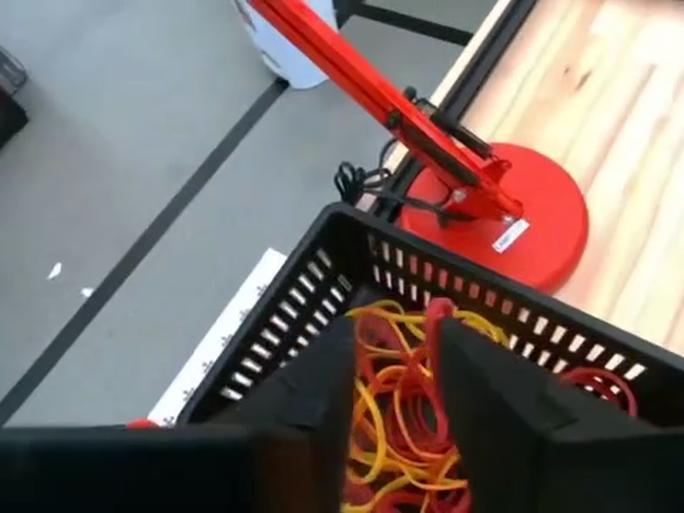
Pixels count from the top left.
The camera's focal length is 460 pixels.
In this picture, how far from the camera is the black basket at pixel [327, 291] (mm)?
Roughly 213 millimeters from the viewpoint.
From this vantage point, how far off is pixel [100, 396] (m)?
Around 1.313 meters.
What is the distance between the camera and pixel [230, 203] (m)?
I'd estimate 1.509 meters.
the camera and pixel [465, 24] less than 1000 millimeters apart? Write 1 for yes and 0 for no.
0
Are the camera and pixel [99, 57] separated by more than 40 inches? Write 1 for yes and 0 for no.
1
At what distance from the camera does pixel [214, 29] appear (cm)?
193.2 centimeters.
